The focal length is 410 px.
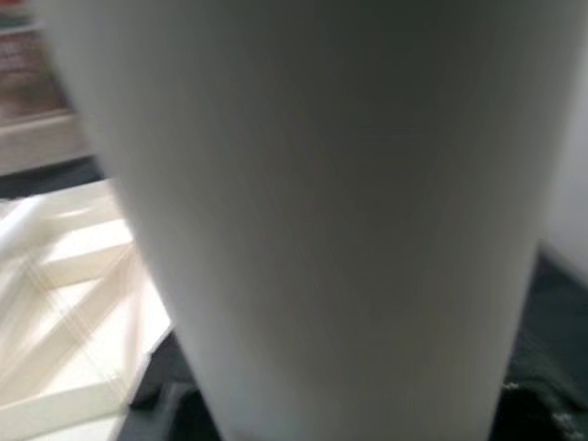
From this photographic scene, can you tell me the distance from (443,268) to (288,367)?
0.026 metres

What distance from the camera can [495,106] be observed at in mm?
43

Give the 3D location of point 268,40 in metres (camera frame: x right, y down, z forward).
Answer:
(-0.003, -0.019, 0.042)

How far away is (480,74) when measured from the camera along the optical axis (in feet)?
0.135

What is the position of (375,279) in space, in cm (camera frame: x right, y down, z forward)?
(1.0, 0.7, 4.9)

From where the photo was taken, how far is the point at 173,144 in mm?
47

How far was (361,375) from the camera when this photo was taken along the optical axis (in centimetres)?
5.8

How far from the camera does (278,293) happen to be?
0.052 meters

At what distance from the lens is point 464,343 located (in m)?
0.056

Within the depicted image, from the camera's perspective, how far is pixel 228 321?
2.21 inches

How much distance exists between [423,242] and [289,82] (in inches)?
0.93

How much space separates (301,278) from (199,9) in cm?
3.2

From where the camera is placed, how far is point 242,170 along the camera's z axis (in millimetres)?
46

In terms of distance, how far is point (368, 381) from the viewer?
0.191ft

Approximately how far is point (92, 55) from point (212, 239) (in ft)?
0.081

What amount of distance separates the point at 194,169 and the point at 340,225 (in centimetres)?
1.8

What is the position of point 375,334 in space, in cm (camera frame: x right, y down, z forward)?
(1.1, 1.5, 5.4)

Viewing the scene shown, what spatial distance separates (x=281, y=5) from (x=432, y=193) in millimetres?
25
